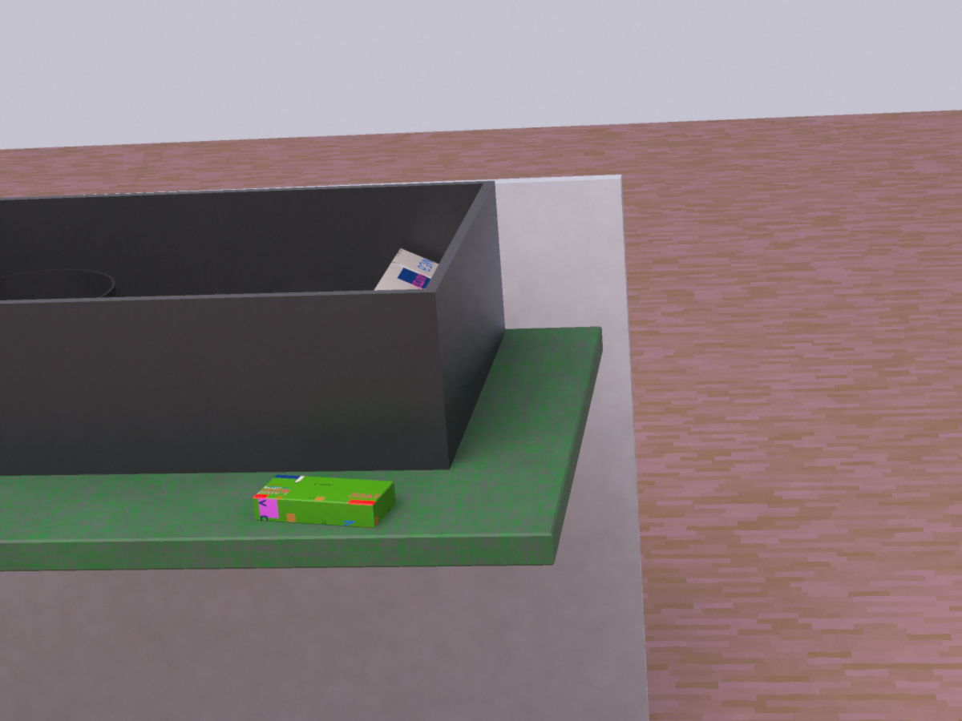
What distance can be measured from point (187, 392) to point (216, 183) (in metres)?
4.282

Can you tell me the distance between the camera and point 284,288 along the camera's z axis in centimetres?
231.2

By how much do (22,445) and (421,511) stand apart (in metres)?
0.407

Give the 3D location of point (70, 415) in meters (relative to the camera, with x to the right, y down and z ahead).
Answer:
(-0.382, 0.051, 1.966)

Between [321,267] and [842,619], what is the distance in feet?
4.106

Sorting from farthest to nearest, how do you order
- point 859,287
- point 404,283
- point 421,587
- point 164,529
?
point 859,287, point 421,587, point 404,283, point 164,529

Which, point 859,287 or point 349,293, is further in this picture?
point 859,287

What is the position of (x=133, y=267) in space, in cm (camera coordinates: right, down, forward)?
(-38.3, -10.3, 232.9)

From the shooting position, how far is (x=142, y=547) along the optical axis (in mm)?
1831

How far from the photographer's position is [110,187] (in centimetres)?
621.6

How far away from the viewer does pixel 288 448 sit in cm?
194.6

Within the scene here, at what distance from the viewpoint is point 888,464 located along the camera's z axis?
3.768 m

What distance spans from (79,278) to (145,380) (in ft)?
1.297

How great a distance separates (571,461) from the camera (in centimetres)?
195.3

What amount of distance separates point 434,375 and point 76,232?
0.603m

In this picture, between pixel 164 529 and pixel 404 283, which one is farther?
pixel 404 283

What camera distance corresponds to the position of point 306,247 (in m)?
2.293

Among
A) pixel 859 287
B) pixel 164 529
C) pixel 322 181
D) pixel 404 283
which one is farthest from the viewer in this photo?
pixel 322 181

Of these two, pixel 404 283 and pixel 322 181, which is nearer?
pixel 404 283

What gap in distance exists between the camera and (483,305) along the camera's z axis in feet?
7.054

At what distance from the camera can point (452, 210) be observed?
225.6cm

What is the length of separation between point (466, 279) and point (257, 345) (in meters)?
0.238

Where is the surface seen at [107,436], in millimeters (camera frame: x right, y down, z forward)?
(-348, 71, 1968)
